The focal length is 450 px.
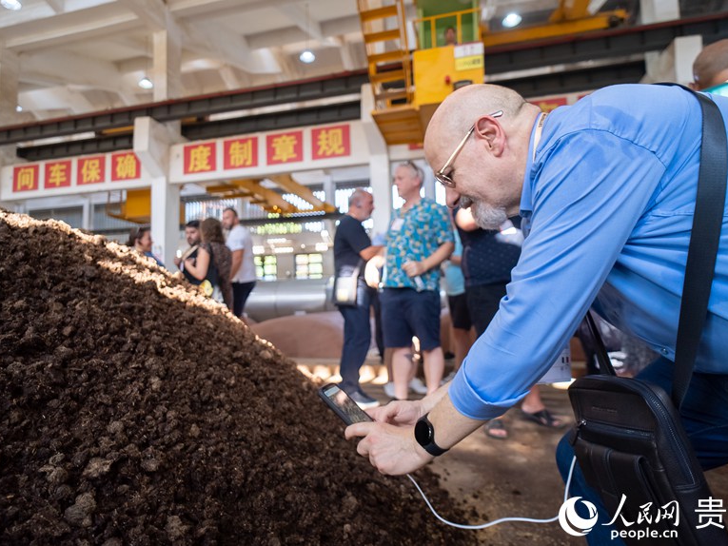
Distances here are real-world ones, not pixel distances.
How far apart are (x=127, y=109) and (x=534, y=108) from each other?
8.04m

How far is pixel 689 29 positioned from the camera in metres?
5.37

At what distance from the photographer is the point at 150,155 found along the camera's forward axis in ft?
23.8

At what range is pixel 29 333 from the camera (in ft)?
3.67

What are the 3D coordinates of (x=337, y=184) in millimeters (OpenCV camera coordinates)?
(-977, -3228, 16328)

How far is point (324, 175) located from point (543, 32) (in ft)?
32.3

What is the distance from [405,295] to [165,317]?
1.46 meters

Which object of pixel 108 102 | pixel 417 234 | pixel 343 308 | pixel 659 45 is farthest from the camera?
pixel 108 102

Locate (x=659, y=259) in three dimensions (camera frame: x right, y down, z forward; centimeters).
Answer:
(50, -2, 77)

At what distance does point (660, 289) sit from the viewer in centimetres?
80

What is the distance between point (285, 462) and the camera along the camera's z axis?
124cm

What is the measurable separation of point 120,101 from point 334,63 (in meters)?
6.73

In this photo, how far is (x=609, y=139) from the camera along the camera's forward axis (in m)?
0.72

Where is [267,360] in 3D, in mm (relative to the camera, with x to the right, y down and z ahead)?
(-411, 372, 1911)

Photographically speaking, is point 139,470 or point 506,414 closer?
point 139,470

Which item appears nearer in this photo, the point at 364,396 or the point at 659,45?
the point at 364,396

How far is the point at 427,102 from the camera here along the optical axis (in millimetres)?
4961

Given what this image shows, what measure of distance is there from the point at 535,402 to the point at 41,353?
2.44 m

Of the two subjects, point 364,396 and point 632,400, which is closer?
point 632,400

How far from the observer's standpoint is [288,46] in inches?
420

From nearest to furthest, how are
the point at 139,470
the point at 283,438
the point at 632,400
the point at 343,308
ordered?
the point at 632,400, the point at 139,470, the point at 283,438, the point at 343,308

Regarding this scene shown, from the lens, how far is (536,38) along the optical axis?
6.31m

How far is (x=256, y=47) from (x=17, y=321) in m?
10.4
